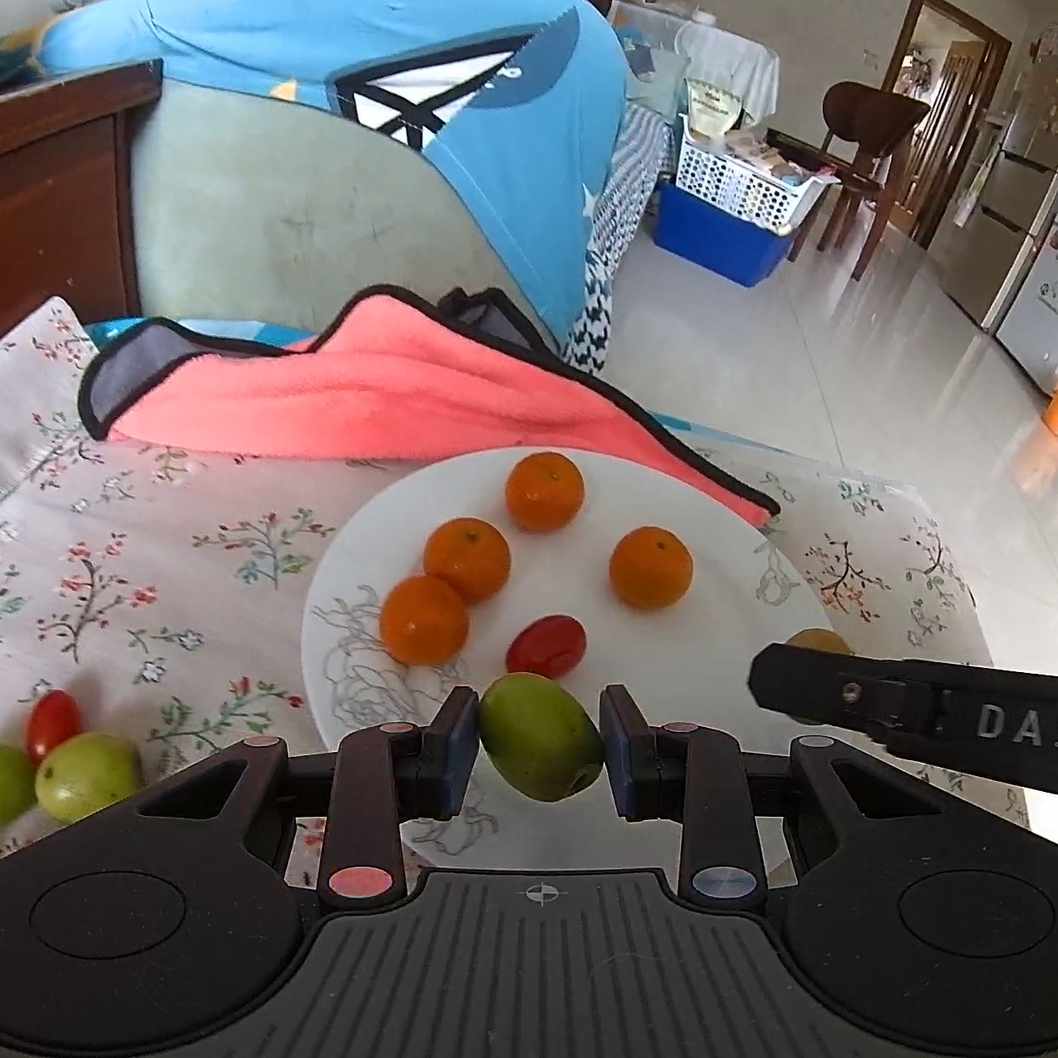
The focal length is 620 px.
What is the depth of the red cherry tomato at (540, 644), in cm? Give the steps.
Physical span: about 2.5 cm
Opposite edges: (514, 640), (585, 651)
Span in pixels = sqrt((585 - 514)^2 + (651 - 640)^2) = 72 px
Depth = focal length * physical span / span in pixels = 620 * 2.5 / 72 = 21.5 cm
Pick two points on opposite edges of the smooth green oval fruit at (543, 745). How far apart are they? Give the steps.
Physical span: about 3.2 cm
Opposite edges: (503, 677), (573, 794)
Span in pixels = sqrt((573 - 503)^2 + (794 - 677)^2) = 136 px
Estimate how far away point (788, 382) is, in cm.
121.8
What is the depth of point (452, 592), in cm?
20.4
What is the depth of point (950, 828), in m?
0.061
